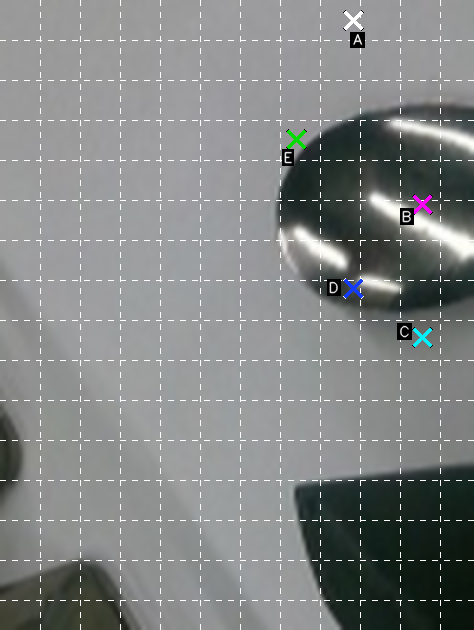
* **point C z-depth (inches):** 6
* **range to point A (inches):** 6
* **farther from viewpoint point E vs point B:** point E
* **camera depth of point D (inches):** 6
